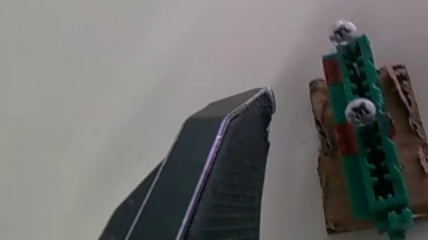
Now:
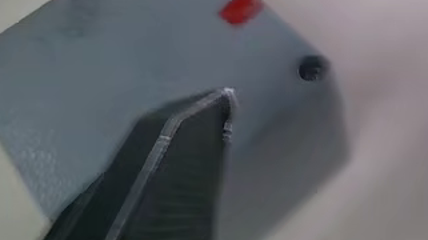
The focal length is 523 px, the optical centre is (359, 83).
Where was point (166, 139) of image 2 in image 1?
on the gripper
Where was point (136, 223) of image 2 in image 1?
on the gripper
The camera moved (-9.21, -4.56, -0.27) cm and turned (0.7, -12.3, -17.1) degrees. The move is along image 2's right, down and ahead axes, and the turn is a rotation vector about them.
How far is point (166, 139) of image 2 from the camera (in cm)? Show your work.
In image 1: it moves with the camera, so can't triangulate
Depth ≈ 7.2 cm
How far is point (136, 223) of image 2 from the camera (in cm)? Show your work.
In image 1: it moves with the camera, so can't triangulate
Depth ≈ 6.2 cm
